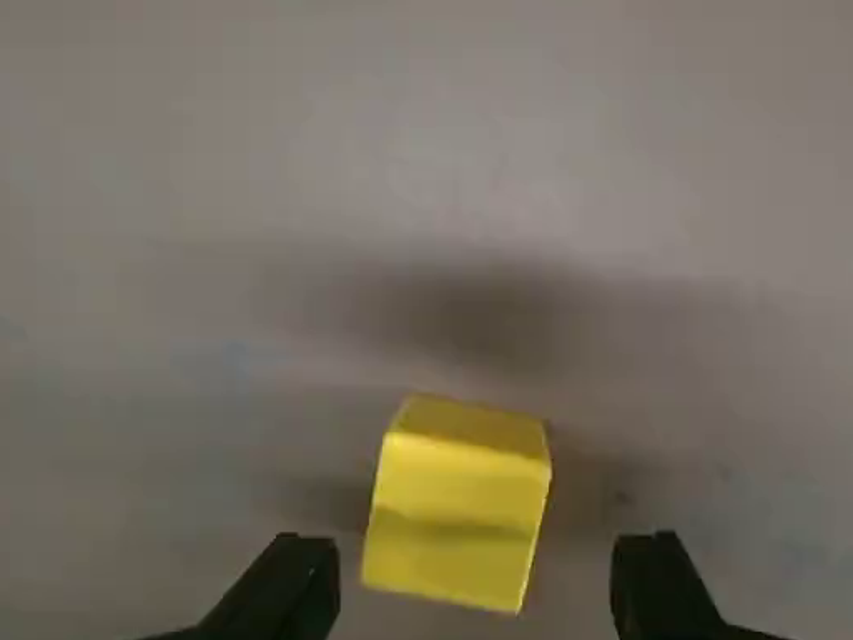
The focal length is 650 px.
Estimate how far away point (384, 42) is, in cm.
21.0
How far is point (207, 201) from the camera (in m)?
0.217
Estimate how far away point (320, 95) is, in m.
0.212
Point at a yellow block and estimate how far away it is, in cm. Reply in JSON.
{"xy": [456, 504], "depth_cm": 18.5}
